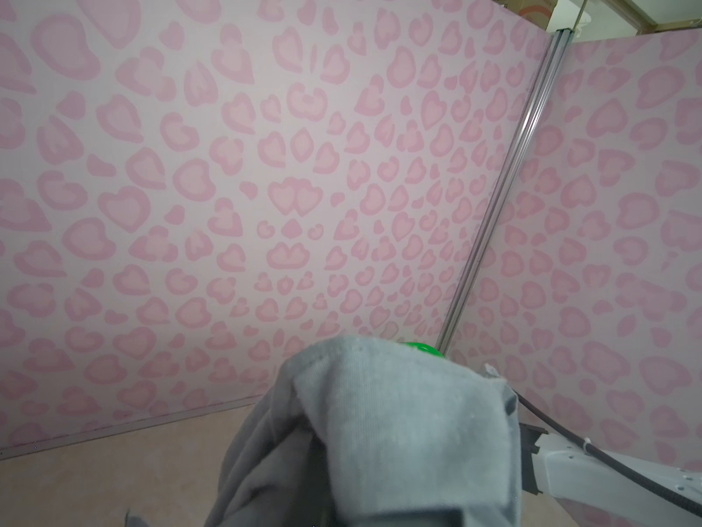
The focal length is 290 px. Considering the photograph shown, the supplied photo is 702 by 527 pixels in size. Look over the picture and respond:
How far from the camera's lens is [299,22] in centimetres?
51.0

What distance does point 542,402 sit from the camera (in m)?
0.803

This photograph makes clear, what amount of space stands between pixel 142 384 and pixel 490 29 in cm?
107.0

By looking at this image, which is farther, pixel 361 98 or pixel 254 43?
pixel 361 98

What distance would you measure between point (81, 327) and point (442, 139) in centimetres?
85.7

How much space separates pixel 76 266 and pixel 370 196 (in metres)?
0.585

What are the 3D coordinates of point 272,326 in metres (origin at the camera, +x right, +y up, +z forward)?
(-0.197, -0.145, 0.725)

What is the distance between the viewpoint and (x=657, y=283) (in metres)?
0.620

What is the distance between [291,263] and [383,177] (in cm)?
29.1

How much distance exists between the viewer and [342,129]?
0.619 m

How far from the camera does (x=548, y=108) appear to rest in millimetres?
783

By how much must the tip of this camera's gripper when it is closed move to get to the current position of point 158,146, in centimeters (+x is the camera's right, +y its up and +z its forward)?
(-32.0, 23.5, 38.8)

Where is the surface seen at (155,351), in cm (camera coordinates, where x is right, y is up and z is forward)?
(-41.8, -17.6, 61.2)

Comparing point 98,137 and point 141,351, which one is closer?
point 98,137

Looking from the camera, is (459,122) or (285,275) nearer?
(285,275)

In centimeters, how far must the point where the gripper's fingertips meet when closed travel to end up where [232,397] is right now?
77.3

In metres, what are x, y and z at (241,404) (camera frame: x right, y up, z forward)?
(-0.281, -0.337, 0.741)

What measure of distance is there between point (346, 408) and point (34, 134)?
0.599 meters

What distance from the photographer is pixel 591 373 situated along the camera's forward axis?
71.3cm

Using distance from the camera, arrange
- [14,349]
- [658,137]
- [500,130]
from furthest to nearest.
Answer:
1. [500,130]
2. [658,137]
3. [14,349]

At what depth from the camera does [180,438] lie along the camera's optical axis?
2.052ft

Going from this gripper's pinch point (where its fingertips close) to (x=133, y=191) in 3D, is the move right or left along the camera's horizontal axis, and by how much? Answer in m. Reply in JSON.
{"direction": "left", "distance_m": 0.368}

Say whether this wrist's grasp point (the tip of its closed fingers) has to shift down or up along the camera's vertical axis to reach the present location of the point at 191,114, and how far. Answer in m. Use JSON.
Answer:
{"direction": "up", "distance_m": 0.286}

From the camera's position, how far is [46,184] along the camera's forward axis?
432 millimetres

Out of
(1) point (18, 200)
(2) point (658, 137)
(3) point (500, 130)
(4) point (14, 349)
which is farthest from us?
(3) point (500, 130)

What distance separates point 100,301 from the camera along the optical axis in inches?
20.76

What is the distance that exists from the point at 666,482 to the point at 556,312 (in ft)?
1.611
